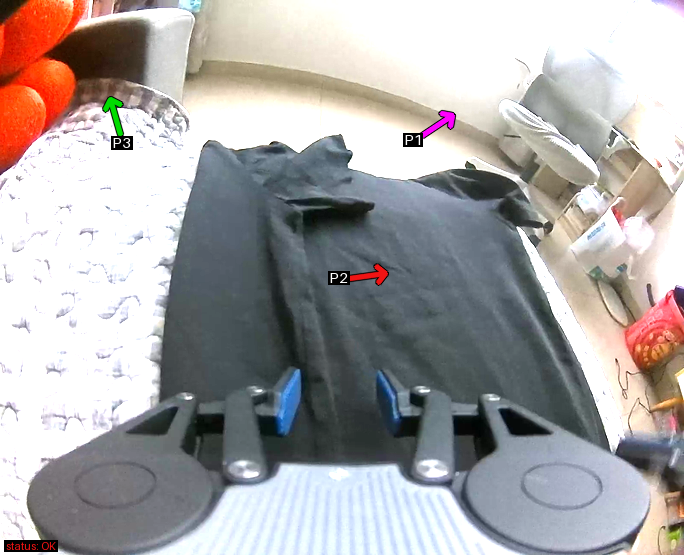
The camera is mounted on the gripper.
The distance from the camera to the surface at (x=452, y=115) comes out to 1.781 m.
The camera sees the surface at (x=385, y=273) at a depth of 0.224 m.
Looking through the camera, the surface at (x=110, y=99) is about 0.316 m away.
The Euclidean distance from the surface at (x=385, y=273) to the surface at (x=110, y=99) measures 0.480 m.
